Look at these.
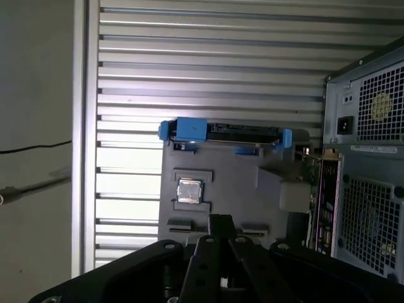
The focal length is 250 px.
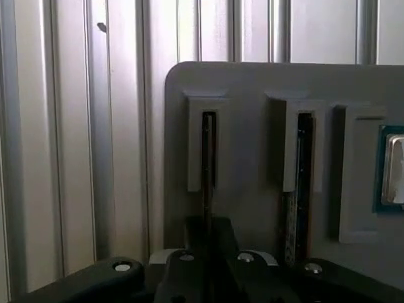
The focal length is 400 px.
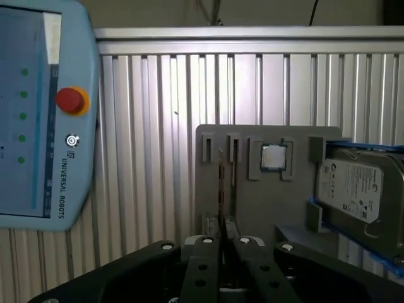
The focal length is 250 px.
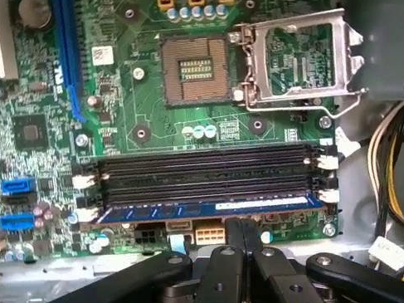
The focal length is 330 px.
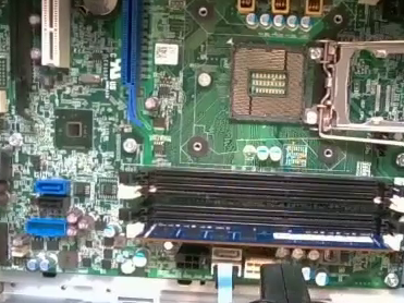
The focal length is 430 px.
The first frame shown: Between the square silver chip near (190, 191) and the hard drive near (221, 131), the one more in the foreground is the hard drive.
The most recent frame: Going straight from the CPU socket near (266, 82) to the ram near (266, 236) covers 8.5 centimeters.
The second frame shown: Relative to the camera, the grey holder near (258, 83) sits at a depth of 16.6 centimeters.
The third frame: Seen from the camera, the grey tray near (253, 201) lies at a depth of 35.5 centimeters.
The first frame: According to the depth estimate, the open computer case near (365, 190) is 27.3 centimeters from the camera.
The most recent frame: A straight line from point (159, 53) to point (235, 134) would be 6.2 centimeters long.
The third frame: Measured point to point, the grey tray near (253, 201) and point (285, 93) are 16.0 centimeters apart.
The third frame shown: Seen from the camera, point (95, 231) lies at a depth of 36.1 centimeters.
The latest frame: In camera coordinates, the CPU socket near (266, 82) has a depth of 23.9 centimeters.
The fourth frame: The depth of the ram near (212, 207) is 19.9 centimeters.
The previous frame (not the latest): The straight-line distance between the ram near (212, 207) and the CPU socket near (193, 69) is 8.5 centimeters.
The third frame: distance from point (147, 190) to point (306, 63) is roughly 28.7 centimeters
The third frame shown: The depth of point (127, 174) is 35.4 centimeters.
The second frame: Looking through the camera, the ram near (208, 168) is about 15.5 centimeters away.
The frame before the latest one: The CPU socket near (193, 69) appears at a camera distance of 20.3 centimeters.
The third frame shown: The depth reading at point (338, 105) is 35.6 centimeters.
